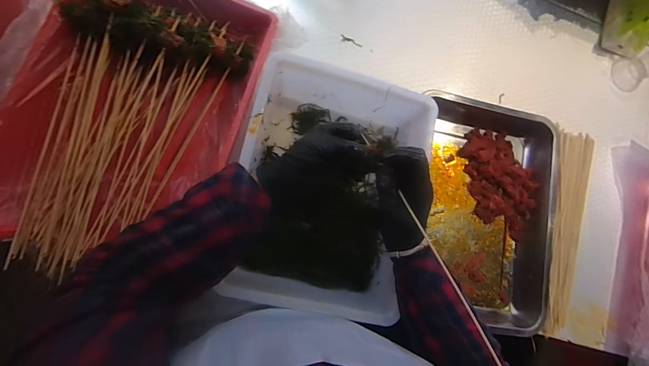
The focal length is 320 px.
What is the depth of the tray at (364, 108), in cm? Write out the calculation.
Endpoints: (352, 71), (303, 310)
Actual span ≈ 35.2 cm
Apparent span = sqrt((352 - 303)^2 + (310 - 71)^2) = 244 px
Depth = focal length * actual span / apparent span = 320 * 35.2 / 244 = 46.2 cm
